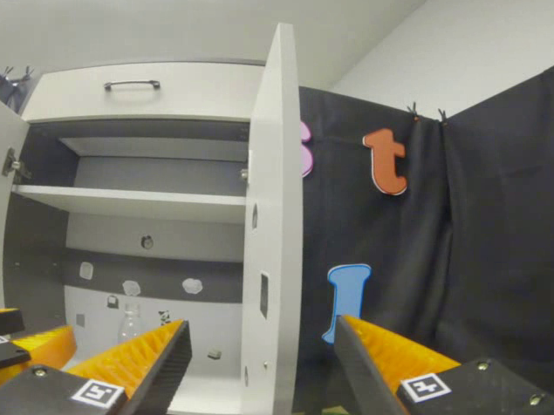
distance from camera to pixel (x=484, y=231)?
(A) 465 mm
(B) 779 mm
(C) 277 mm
B
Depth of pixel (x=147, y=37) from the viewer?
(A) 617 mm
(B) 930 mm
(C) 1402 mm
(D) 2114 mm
C
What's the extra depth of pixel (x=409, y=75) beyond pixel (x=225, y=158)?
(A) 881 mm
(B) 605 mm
B
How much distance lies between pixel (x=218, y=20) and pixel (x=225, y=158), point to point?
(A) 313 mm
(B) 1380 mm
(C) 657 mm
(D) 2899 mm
B
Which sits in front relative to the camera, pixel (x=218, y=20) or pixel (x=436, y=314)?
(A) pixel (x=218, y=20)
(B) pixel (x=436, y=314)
B
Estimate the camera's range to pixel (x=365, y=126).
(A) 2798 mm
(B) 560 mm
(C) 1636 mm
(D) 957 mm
D
